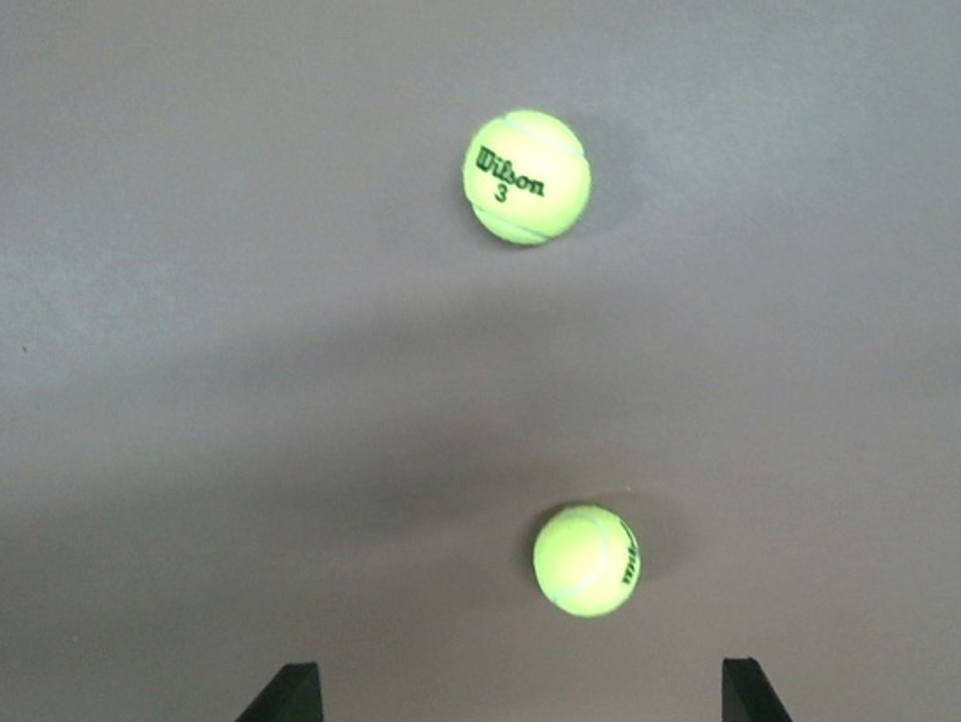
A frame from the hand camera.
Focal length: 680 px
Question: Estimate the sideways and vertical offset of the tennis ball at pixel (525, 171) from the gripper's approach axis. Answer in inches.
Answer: left: 0.3, up: 6.5

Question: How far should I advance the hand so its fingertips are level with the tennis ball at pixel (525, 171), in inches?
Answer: 7.9

